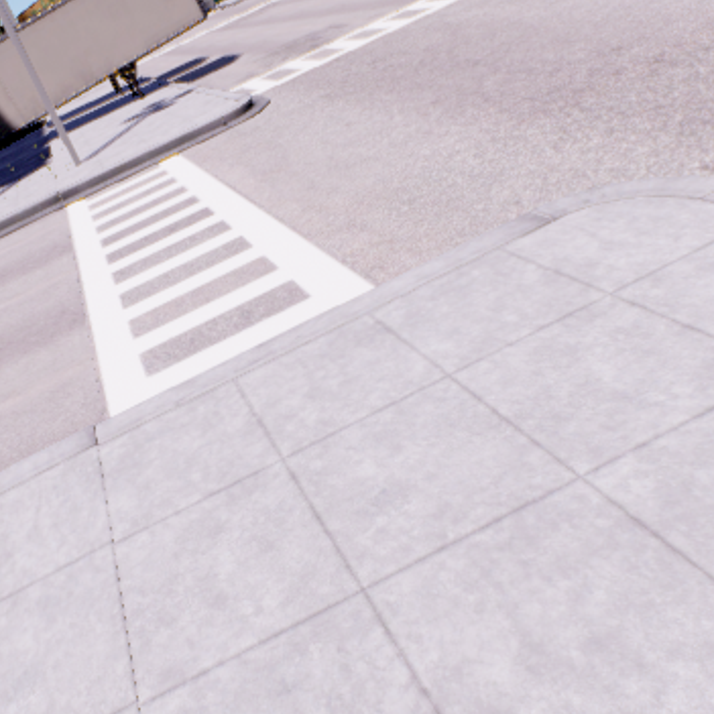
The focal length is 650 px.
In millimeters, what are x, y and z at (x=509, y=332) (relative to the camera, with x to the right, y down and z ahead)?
(1012, -149, 4789)

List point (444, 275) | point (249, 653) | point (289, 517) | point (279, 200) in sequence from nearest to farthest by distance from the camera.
point (249, 653), point (289, 517), point (444, 275), point (279, 200)

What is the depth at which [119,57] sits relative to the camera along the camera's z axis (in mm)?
23539

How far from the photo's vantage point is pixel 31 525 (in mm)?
4332

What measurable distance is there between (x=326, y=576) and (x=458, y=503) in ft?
2.65

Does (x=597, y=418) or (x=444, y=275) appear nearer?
(x=597, y=418)

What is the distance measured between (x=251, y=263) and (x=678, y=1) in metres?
8.47

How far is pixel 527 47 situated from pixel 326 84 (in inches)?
203

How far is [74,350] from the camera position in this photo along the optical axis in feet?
24.3

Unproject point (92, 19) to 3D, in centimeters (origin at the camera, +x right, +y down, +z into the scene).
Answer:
(-946, -1195, 2272)

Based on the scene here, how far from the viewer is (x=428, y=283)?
5.72 m

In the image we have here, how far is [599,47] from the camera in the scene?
1099 centimetres

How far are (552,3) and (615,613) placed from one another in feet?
48.8

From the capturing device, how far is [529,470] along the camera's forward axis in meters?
3.65

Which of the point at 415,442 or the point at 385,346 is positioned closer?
the point at 415,442

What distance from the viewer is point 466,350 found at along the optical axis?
187 inches

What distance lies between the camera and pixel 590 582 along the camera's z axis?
3.01 metres

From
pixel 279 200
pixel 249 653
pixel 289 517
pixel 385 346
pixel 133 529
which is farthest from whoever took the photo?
pixel 279 200

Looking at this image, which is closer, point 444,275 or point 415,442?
point 415,442

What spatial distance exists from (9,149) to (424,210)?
34062 millimetres

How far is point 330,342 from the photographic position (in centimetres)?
535

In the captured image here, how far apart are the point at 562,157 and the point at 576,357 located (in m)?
4.18

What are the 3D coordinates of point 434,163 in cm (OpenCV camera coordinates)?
(92, -248, 897)
